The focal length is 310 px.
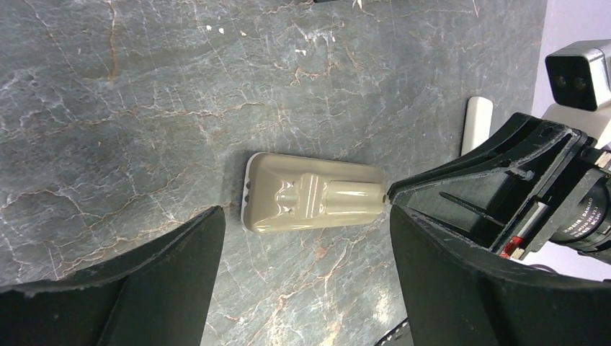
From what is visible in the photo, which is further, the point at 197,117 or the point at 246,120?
the point at 246,120

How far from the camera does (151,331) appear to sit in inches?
3.38

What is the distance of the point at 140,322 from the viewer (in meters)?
0.081

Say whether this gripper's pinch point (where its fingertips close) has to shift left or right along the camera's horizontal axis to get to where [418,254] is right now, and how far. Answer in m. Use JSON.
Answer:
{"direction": "right", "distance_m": 0.044}

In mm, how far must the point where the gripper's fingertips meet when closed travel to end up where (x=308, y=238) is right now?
95

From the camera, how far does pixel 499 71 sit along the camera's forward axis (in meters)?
0.477

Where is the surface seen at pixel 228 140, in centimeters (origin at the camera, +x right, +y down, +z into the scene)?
(-4.8, -2.0, 18.2)

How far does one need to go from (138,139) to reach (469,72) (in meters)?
0.397

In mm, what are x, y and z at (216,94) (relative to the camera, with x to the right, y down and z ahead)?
(-52, -44, 172)

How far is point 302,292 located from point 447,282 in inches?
6.70

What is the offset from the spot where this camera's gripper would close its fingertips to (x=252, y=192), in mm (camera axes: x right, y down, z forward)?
(-32, -8, 34)

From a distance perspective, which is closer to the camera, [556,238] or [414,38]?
[556,238]

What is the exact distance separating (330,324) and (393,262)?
0.332 feet

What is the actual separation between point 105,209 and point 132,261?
72mm

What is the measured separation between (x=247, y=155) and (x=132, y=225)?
0.073 meters

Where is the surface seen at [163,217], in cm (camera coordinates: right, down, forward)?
(-7.7, 2.3, 16.3)

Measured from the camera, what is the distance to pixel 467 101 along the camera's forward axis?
1.338 ft

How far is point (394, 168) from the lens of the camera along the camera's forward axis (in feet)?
1.013

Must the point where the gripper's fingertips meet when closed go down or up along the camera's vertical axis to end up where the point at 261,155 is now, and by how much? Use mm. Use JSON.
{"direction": "up", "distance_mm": 30}

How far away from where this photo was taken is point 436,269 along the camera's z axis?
0.333 ft

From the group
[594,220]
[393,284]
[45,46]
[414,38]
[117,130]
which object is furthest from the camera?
[393,284]

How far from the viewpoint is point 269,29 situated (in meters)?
0.189

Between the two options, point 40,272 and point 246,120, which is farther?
point 246,120

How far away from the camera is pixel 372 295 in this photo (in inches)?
12.49

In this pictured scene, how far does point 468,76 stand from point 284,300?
354mm

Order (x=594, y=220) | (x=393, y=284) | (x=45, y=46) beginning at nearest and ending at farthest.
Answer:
(x=45, y=46), (x=594, y=220), (x=393, y=284)

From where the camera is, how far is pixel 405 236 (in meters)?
0.139
